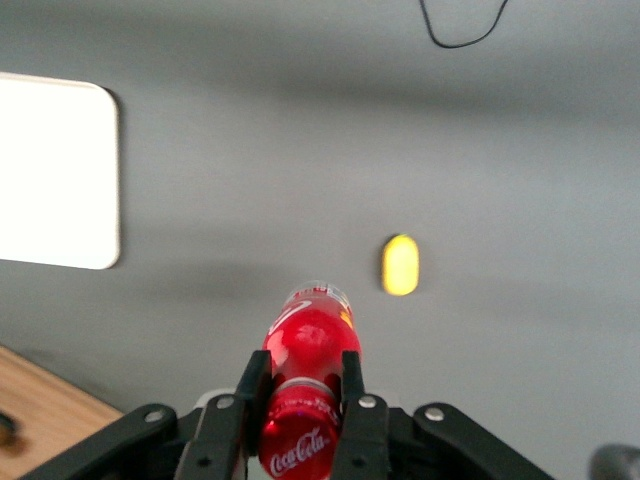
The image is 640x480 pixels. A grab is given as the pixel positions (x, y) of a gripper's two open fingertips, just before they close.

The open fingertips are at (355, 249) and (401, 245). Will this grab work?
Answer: No

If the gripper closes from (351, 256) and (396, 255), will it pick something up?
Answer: No

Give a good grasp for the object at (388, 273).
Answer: [[376, 263], [421, 263]]

